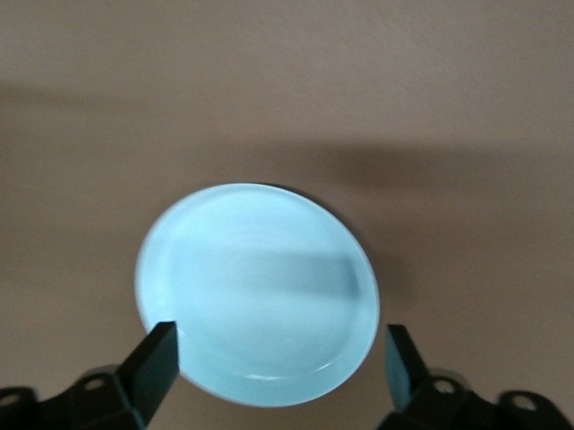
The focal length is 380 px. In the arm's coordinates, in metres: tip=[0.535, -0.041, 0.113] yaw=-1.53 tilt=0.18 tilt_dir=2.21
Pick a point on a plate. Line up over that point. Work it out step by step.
Plate: pixel (264, 282)
Going straight down, the gripper lands at: (317, 244)
Offset right in the image ≈ -0.040 m
Offset up in the image ≈ -0.031 m
Image right, in the arm's axes = (cos(yaw), sin(yaw)) = (cos(-1.53), sin(-1.53)) = (0.041, -0.999)
Image up, in the arm's axes = (-sin(yaw), cos(yaw)) = (0.999, 0.041)
Move = offset right * image right + offset up * image up = -0.040 * (0.041, -0.999) + (-0.031) * (0.999, 0.041) = (-0.033, 0.039) m
Target = tip + move = (0.535, -0.041) + (-0.033, 0.039) = (0.502, -0.002) m
Distance to move = sqrt((-0.033)^2 + 0.039^2) = 0.051 m
Lined up to begin with (within 0.02 m)? 0.051 >= 0.02, so no
